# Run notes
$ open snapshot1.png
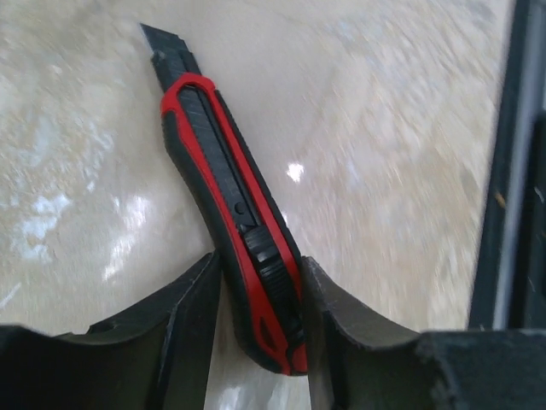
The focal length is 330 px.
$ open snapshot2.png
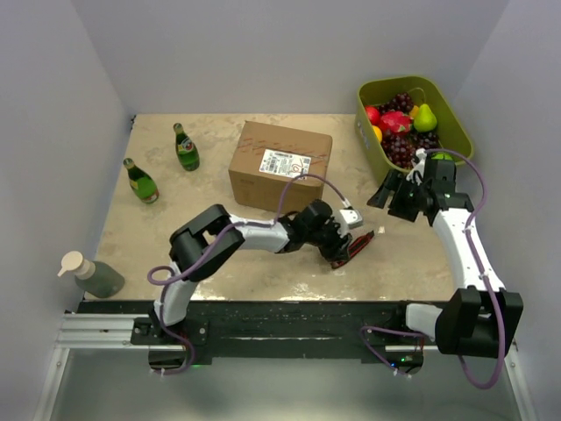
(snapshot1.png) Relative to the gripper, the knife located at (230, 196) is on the left.
